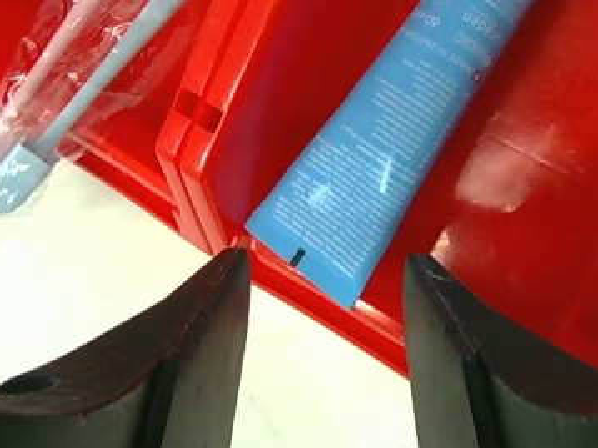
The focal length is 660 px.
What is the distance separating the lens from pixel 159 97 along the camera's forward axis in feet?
0.860

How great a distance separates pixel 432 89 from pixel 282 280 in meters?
0.084

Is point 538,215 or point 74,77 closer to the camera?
point 538,215

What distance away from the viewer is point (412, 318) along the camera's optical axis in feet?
0.420

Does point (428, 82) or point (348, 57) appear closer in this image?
point (428, 82)

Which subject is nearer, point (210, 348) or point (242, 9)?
point (210, 348)

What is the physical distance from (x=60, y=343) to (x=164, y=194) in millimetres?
124

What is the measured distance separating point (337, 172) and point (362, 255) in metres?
0.028

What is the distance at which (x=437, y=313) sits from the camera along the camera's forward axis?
4.05 inches

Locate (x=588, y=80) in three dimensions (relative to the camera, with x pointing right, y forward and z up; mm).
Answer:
(97, 211, 48)

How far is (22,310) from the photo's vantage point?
0.331m

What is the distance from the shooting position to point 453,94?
0.651 ft

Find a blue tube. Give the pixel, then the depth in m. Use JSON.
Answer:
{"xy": [430, 70], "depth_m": 0.198}

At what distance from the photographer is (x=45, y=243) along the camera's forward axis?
0.321 m

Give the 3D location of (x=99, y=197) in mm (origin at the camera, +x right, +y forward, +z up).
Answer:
(-91, 306, 13)

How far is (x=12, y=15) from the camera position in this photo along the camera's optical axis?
247mm

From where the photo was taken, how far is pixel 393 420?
252mm

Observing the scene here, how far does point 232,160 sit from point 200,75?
0.027 m
